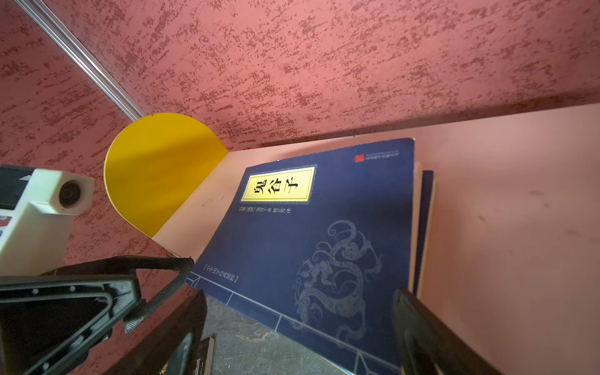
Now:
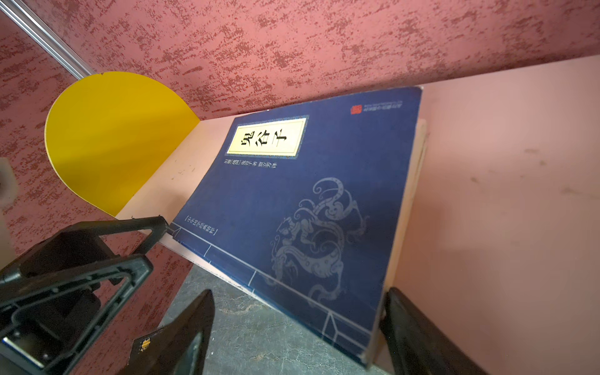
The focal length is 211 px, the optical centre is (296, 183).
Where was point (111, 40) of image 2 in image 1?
[158, 84]
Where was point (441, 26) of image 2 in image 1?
[451, 70]
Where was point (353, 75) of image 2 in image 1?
[369, 112]
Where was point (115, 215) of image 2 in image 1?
[152, 236]
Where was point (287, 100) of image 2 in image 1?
[307, 134]
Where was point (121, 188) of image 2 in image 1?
[159, 212]
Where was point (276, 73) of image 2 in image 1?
[297, 110]
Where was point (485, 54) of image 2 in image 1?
[496, 94]
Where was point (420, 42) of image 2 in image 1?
[432, 83]
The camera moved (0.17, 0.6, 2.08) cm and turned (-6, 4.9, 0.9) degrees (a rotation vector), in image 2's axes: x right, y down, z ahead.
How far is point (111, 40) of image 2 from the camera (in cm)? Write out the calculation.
Match in image 1: (158, 84)
Lens distortion: small, but non-square pixels can throw off triangulation
Estimated depth ~ 43.3 cm
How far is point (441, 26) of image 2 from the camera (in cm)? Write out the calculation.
Match in image 1: (451, 70)
Lens distortion: small, but non-square pixels can throw off triangulation
Estimated depth ~ 23.2 cm
